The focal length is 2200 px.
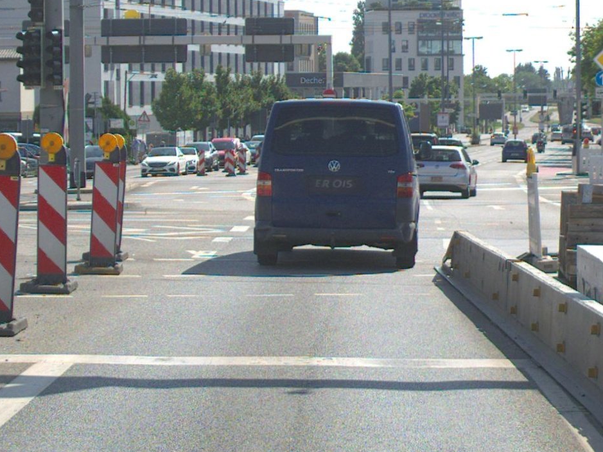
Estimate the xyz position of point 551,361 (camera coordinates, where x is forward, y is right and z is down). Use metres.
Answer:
(14.79, 1.68, 0.90)

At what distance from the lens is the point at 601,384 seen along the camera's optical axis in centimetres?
1254

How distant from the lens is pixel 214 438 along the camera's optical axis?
431 inches

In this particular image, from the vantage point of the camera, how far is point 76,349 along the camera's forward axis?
1551 cm

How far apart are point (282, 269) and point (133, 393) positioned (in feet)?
37.2

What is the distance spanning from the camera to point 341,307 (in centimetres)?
1938

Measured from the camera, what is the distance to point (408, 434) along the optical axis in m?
11.3

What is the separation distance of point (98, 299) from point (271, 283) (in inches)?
114

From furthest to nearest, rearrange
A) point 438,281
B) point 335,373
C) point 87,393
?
point 438,281, point 335,373, point 87,393

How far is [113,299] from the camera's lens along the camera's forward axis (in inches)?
782

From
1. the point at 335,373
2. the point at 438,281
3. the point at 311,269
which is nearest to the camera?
the point at 335,373

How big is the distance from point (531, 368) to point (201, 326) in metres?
3.64

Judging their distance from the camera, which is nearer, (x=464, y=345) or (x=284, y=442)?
(x=284, y=442)

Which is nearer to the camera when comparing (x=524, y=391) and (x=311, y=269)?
(x=524, y=391)

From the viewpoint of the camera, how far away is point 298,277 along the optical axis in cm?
2335

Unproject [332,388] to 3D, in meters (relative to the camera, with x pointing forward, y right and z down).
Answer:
(13.30, 0.19, 0.97)

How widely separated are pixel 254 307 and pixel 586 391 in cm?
679

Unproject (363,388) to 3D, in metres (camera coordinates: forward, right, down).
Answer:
(13.35, 0.38, 0.98)

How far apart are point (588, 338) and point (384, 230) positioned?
36.2ft

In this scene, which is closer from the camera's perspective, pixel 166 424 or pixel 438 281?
pixel 166 424

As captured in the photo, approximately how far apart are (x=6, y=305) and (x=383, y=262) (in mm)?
9883

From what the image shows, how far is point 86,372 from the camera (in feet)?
45.9

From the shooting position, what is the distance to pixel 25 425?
11540 mm
